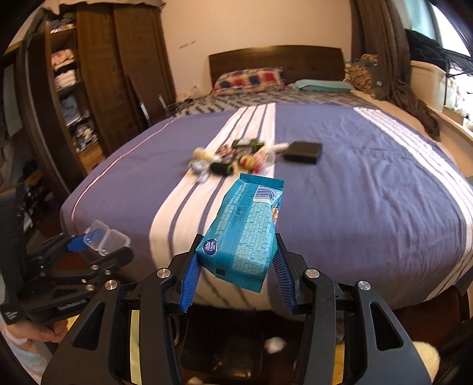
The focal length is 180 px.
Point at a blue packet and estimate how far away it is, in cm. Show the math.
Position in the image: (245, 231)
Opposite edges: (216, 215), (276, 240)
Apparent size = sqrt((276 - 216)**2 + (240 - 215)**2) = 65 px
Actual size ~ 4.0 cm
Distance from the camera = focal length * actual size / apparent size = 180 * 4.0 / 65 = 11.1 cm
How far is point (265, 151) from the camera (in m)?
0.366
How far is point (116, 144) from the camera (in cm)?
132.4
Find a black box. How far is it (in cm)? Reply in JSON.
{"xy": [303, 152], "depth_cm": 35.4}
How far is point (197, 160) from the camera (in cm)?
46.2
